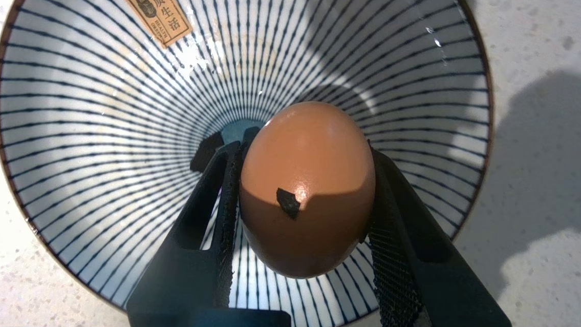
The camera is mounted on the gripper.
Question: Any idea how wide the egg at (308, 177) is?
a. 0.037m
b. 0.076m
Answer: a.

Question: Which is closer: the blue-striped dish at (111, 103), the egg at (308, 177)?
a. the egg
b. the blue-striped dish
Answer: a.

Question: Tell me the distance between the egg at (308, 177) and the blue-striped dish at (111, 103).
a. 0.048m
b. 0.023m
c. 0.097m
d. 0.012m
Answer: c.

